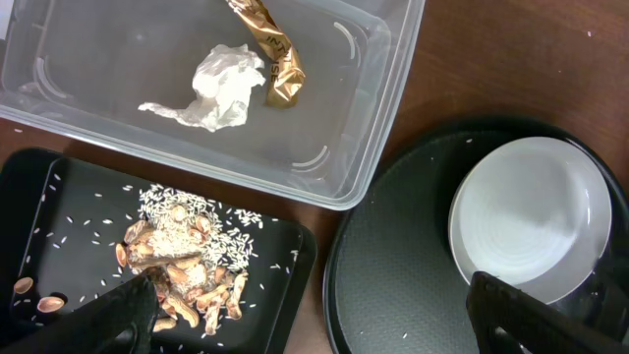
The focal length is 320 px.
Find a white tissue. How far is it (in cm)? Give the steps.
Location: (226, 78)
Opposite edges: (180, 123), (262, 60)
Size in the image = sqrt((262 - 180)**2 + (123 - 60)**2) = 103 px
True size ~ 9.2 cm
Depth = focal length * true size / size in the image = 320 * 9.2 / 103 = 28.6 cm
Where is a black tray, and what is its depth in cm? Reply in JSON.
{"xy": [69, 268], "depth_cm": 30.7}
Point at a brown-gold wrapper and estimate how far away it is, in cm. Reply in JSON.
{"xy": [287, 72], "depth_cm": 28.5}
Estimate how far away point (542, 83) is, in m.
0.355
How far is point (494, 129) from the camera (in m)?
0.345
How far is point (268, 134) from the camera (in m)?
0.321
